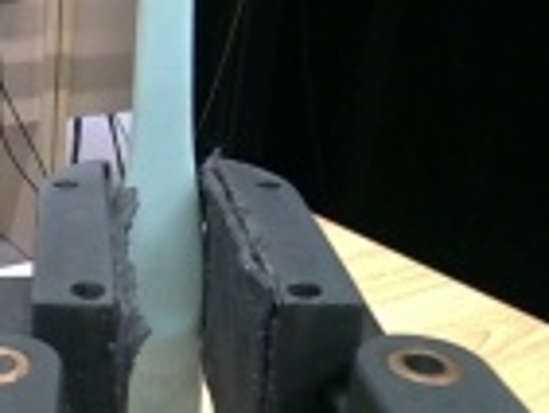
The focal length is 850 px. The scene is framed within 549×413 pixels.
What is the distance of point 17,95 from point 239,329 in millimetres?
1628

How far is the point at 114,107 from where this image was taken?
1.79 m

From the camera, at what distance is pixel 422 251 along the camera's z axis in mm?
1544

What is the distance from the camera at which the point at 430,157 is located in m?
1.50

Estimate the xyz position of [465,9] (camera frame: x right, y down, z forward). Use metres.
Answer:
(0.284, -0.306, 1.407)

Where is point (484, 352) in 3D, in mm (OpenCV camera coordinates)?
(103, 74, 470)

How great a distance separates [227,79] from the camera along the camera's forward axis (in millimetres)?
1561

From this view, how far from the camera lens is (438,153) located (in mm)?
1491

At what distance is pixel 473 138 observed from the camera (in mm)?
1436

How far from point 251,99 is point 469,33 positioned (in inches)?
15.45

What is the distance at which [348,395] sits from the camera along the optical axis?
79 mm

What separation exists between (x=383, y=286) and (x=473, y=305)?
49mm

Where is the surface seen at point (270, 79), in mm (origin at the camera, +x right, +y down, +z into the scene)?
(-14, -236, 1612)

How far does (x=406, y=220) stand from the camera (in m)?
1.56

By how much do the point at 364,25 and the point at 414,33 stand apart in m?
0.12

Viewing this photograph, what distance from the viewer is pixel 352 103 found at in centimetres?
161.5
